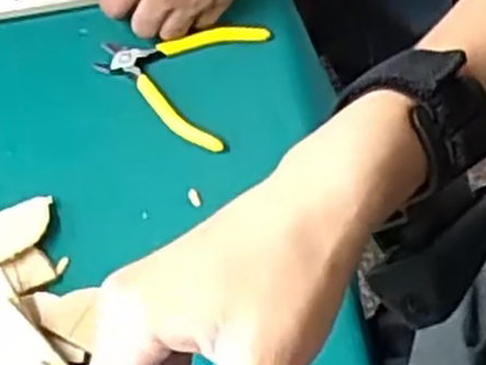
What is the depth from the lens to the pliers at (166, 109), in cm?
64.1
